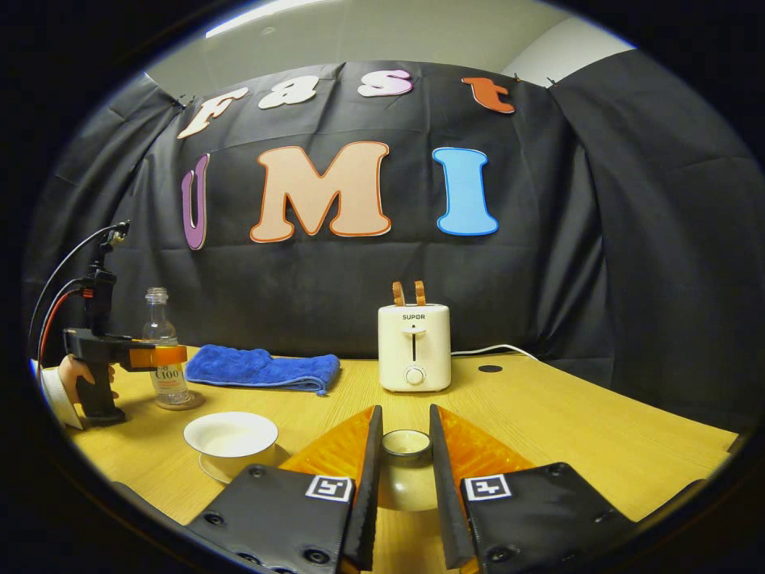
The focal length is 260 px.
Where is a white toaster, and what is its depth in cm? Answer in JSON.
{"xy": [413, 324], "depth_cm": 44.1}
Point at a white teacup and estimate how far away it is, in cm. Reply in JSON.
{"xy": [231, 437], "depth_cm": 15.5}
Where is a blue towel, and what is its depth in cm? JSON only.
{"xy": [223, 366], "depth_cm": 43.9}
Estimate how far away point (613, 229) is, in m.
0.52
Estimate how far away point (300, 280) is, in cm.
65.3
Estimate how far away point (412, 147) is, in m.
0.65
